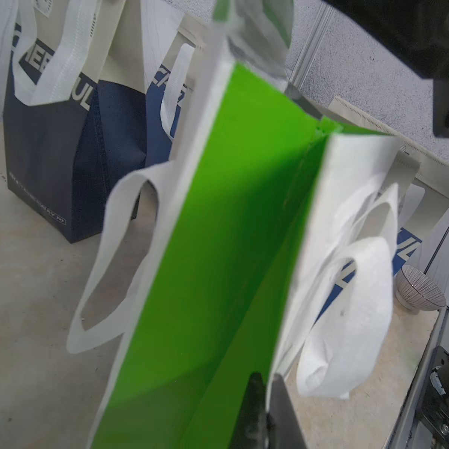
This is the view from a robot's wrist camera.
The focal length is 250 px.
Input: Along the hand's own axes, what displacement gets it to the white handle at x=181, y=66, in centimeters? Answer in JSON. Use signs: + is right and up and forward.
Output: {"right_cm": -11.1, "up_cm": 13.1, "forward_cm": 36.4}
